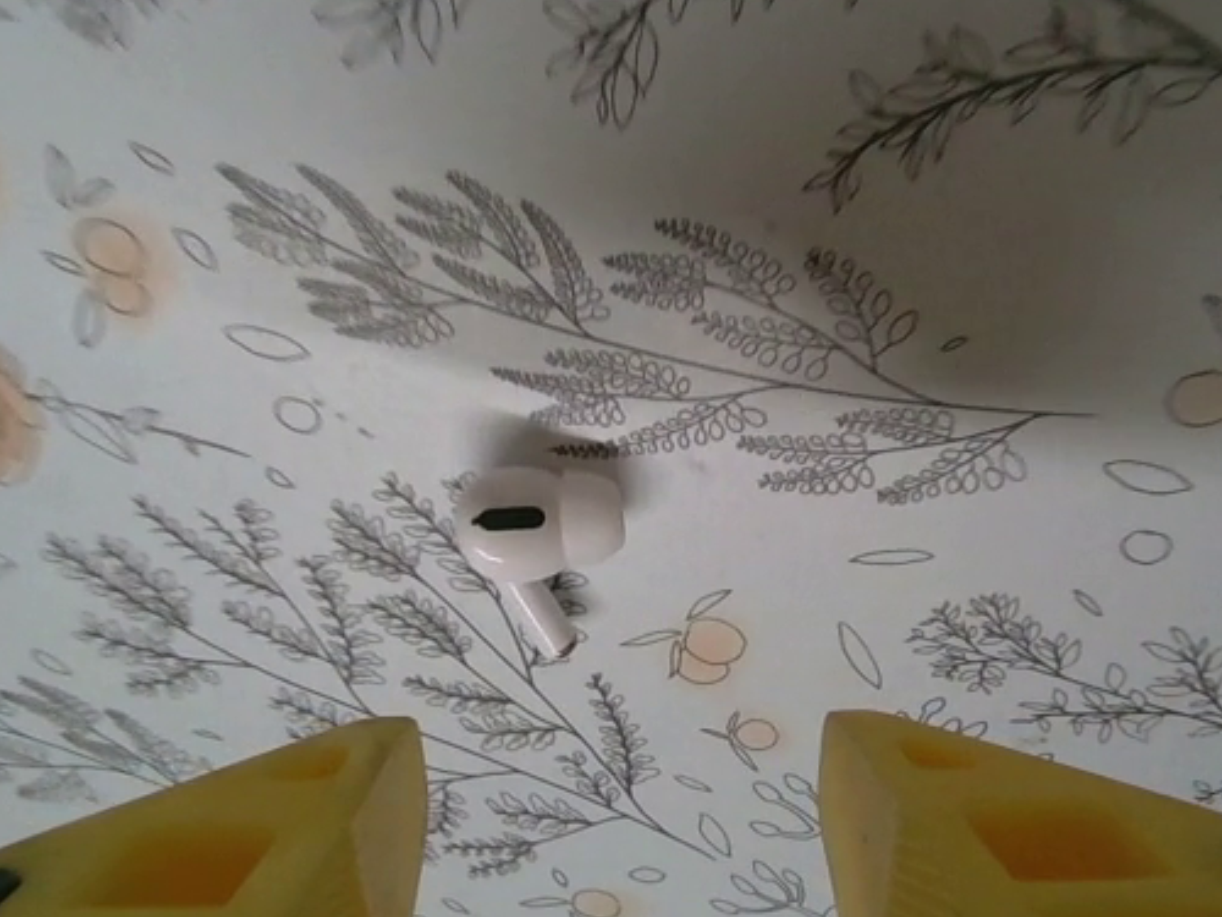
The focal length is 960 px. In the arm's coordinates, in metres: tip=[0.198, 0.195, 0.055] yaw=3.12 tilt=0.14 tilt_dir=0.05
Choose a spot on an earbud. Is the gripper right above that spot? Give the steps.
Earbud: pixel (531, 522)
Spot straight below the gripper: (661, 508)
Error right in the picture ≈ -0.016 m
Error up in the picture ≈ 0.005 m
Picture right, in the arm's axes = (cos(yaw), sin(yaw)) = (cos(3.12), sin(3.12)) = (-1.000, 0.022)
Picture up, in the arm's axes = (-sin(yaw), cos(yaw)) = (-0.022, -1.000)
Move = error right × picture right + error up × picture up = -0.016 × (-1.000, 0.022) + 0.005 × (-0.022, -1.000) = (0.016, -0.005) m
Target = tip + move = (0.198, 0.195) + (0.016, -0.005) = (0.214, 0.190) m
Distance to move = √(0.016² + (-0.005)²) = 0.017 m
Lined up (within 0.02 m)? 0.017 < 0.02, so yes
